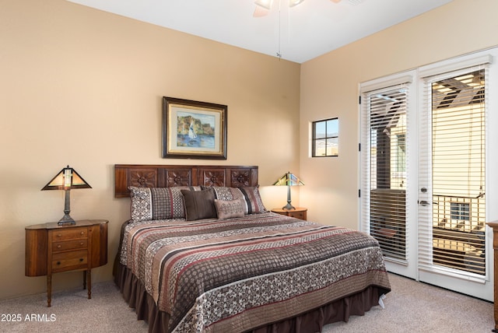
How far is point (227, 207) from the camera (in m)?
3.44
